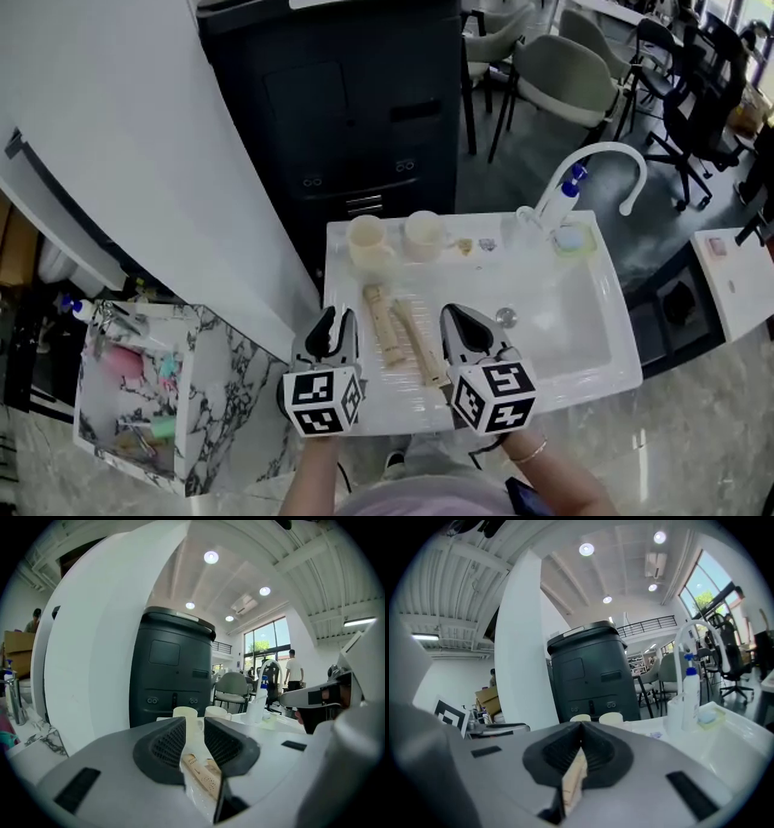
Input: Find how much deeper the cups near column 184, row 713 is than the point at column 113, row 647 in this image.
Output: 0.4 ft
Input: Find how much deeper the point at column 253, row 657 is than the point at column 178, row 664 in this image.
Output: 16.2 ft
Input: Find how much deeper the point at column 235, row 625 is than the point at column 260, row 651 in this image.
Output: 2.6 ft
Input: Give the depth of the point at column 158, row 680 relative to the camera.
Output: 1.5 ft
Input: Quick check: how far is the cups near column 184, row 713 from the point at column 229, row 641?
Output: 24.1 ft
